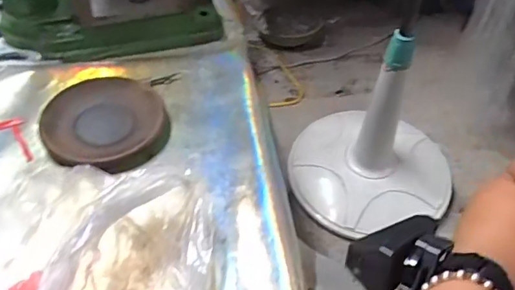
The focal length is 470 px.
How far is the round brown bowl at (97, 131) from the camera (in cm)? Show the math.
Edge pixels: (38, 125), (170, 125)
True span ≈ 12.4 cm
Span in the image = 170 − 38 = 132 px
Depth = focal length × true span ÷ span in the image = 470 × 12.4 ÷ 132 = 44.2 cm
